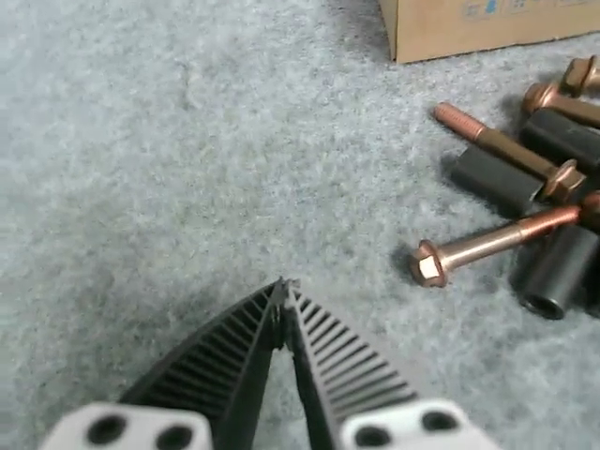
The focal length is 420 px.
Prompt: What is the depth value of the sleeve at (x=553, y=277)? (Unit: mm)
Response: Around 156mm.

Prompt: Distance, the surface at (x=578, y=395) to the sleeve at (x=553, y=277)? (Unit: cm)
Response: Around 4.1cm.

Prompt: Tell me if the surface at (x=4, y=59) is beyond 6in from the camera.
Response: Yes.

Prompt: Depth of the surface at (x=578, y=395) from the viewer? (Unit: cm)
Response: Around 14.7cm.

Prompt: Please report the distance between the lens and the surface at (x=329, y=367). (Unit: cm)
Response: Around 9.1cm.

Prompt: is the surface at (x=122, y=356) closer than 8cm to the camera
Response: No.

